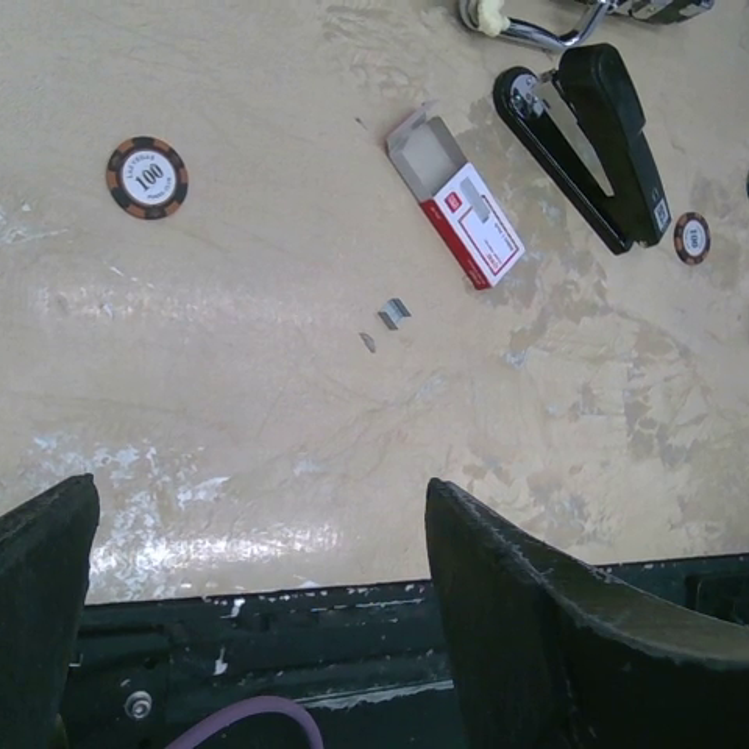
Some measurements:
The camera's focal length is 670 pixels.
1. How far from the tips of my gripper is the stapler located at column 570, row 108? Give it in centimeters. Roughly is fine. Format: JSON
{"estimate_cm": 36}
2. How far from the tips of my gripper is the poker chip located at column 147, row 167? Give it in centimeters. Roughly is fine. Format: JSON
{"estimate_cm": 23}
